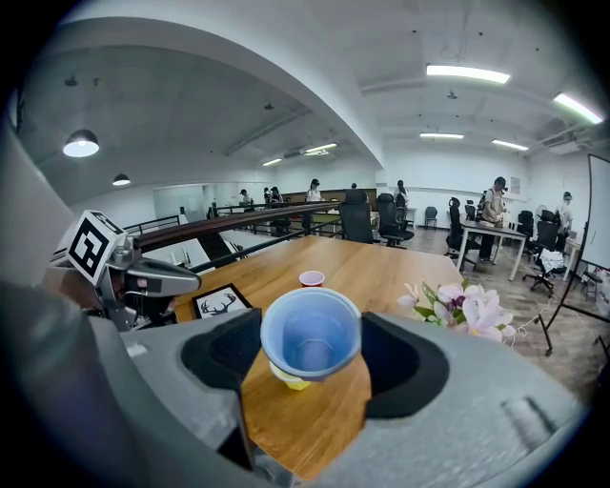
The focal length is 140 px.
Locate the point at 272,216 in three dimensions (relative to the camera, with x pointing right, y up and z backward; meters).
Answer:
(-0.259, 0.164, -0.986)

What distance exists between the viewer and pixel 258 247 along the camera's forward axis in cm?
96.3

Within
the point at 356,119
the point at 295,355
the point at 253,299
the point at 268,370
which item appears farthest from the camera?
the point at 356,119

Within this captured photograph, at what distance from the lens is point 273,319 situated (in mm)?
92

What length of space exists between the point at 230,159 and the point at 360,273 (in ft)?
22.272

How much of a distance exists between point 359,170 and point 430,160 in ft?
8.651

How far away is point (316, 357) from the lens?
0.099m

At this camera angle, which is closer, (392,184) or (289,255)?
(289,255)

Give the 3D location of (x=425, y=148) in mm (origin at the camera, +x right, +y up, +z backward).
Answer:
(4055, 3206, -3684)

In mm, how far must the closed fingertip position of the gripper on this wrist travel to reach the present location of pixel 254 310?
36

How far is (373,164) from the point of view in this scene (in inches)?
192.94

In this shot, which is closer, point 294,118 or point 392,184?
point 294,118

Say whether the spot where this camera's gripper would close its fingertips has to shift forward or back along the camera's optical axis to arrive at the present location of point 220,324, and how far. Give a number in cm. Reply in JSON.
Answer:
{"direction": "back", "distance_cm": 4.9}

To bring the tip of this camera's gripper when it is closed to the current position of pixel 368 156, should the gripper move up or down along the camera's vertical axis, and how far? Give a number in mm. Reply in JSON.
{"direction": "up", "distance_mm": 2300}

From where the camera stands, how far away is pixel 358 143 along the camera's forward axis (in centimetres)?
249.9

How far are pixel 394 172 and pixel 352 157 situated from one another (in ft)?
5.751

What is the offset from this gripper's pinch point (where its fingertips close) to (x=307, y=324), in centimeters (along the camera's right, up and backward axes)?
(0.6, -1.5, 0.1)

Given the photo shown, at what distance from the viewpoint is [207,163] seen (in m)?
4.480

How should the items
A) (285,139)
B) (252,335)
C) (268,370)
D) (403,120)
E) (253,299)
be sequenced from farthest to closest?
(285,139) > (403,120) > (253,299) > (268,370) > (252,335)

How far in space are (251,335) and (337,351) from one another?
70 millimetres

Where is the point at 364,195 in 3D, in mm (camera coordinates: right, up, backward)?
(636, 508, -1555)

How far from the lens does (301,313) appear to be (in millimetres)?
105

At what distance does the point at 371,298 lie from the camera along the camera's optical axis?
0.416 m

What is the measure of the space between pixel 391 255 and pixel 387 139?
5.839m

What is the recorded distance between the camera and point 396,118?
3.027 m

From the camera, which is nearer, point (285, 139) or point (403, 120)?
point (403, 120)

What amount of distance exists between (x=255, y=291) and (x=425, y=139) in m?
6.436
